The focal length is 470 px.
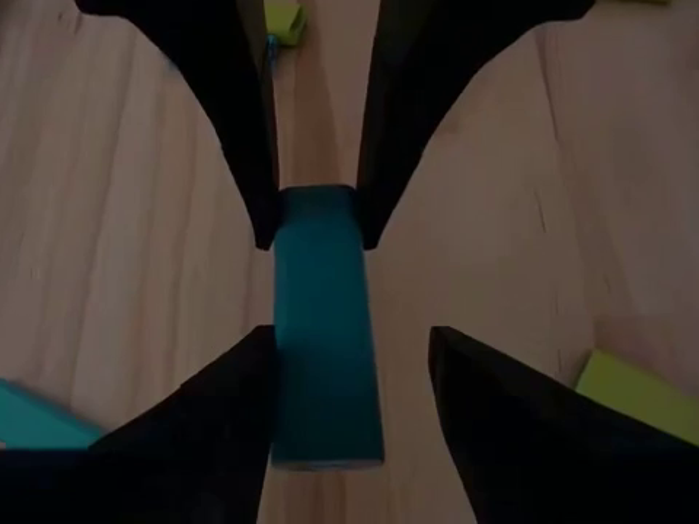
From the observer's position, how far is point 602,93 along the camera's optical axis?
25.1 cm

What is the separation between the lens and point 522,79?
0.260m

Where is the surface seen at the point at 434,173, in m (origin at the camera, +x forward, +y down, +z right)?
(0.247, -0.045, 0.043)

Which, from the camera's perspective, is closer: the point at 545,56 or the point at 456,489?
the point at 456,489

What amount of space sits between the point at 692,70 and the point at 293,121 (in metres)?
0.205

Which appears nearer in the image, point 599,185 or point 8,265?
point 599,185

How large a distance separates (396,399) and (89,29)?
324mm

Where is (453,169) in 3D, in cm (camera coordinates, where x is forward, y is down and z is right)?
(24.7, -4.7, 5.3)

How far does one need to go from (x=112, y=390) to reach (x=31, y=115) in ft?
0.664

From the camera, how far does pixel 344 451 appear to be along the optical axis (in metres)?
0.095

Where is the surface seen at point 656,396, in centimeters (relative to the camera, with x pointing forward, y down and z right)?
(18.9, 5.2, 11.7)

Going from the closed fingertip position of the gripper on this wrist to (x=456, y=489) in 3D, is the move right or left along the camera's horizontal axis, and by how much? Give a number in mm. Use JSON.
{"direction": "right", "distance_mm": 43}

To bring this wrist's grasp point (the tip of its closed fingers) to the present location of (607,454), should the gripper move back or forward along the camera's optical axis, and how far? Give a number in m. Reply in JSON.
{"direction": "back", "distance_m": 0.055}

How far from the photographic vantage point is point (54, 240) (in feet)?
0.865

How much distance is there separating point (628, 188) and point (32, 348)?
315mm

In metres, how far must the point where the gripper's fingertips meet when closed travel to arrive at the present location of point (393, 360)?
0.112

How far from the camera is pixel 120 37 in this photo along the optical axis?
1.027ft

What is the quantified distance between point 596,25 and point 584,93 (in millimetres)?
46

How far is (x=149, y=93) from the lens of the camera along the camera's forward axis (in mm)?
292

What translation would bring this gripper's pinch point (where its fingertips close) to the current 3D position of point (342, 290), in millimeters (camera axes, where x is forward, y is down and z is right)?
(3, -13, -3)

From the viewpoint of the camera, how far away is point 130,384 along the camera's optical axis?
228mm

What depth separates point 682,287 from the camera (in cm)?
21.4

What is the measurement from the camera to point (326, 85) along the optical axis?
27.6cm

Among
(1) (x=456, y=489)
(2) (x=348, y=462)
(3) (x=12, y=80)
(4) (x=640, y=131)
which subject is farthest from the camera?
(3) (x=12, y=80)

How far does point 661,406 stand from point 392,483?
109 mm

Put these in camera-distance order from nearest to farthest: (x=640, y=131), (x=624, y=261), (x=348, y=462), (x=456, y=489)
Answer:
1. (x=348, y=462)
2. (x=456, y=489)
3. (x=624, y=261)
4. (x=640, y=131)

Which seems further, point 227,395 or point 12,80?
point 12,80
